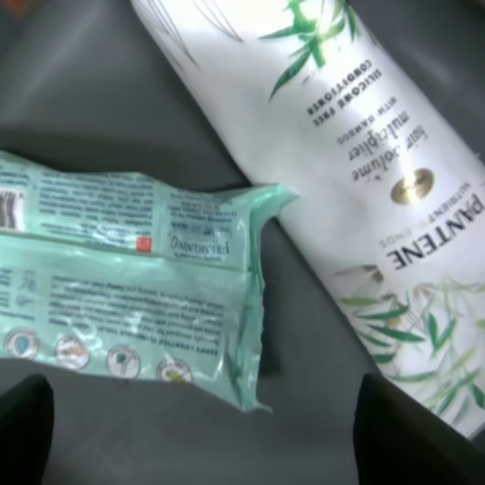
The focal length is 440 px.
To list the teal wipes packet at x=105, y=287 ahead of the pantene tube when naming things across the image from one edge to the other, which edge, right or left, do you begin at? left
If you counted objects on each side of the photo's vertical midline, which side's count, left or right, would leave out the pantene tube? left
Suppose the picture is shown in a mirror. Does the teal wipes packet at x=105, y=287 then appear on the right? yes
